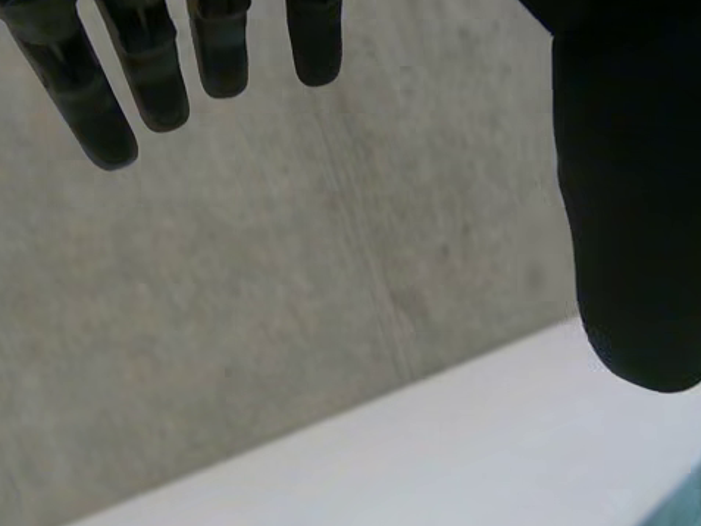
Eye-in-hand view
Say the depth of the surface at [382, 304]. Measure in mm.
731 mm
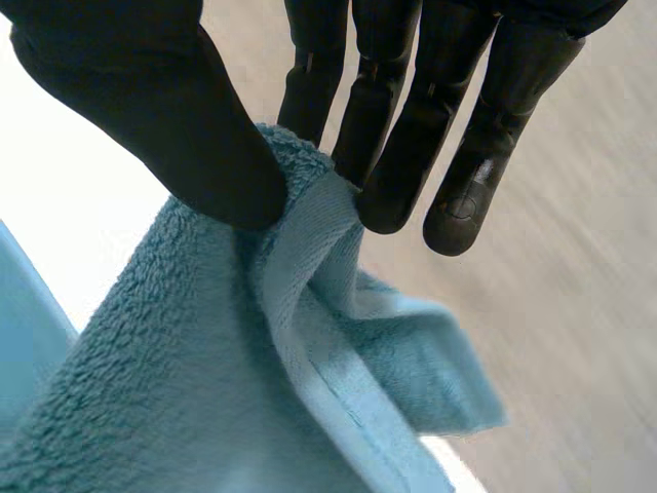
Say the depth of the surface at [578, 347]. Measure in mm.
496 mm
